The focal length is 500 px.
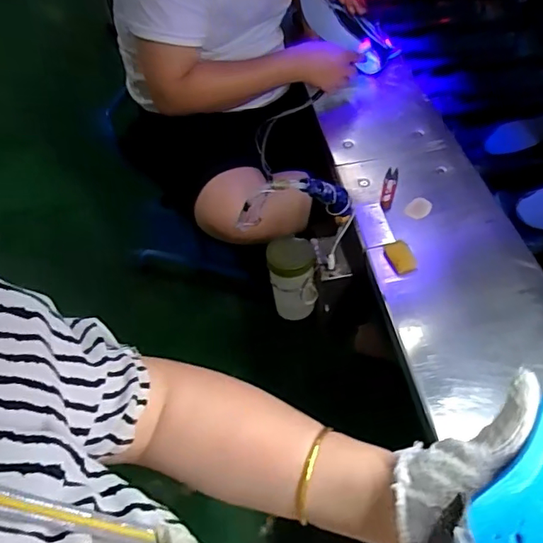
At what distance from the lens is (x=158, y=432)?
377mm

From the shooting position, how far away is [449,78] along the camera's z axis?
1.08 metres

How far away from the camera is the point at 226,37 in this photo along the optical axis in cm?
90.3

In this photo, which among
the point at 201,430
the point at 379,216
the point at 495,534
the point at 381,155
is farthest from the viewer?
the point at 381,155

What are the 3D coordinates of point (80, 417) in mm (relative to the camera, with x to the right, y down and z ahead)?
(-98, 73, 289)

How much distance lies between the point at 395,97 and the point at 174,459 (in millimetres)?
849

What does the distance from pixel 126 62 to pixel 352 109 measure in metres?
0.50

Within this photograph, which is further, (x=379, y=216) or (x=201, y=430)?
(x=379, y=216)

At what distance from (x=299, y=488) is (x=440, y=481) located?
0.10 metres

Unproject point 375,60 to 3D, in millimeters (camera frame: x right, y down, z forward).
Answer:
(221, -450, 980)

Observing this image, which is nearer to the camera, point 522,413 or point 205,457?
point 522,413

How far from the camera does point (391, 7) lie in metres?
1.40

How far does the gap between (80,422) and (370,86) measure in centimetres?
95.9

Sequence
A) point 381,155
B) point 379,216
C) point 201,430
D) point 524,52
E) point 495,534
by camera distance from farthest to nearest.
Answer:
point 524,52, point 381,155, point 379,216, point 201,430, point 495,534

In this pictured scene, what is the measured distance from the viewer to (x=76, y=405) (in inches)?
11.37

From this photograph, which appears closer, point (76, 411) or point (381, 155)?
point (76, 411)

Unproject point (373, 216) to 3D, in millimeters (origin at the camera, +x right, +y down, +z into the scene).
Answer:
(163, -90, 767)

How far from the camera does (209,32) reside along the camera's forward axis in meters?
0.85

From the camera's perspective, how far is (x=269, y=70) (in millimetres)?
859

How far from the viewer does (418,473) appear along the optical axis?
32.2 cm

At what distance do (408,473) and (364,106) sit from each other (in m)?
0.82

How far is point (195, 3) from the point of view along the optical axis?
0.81 meters

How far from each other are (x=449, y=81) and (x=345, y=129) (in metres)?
0.35
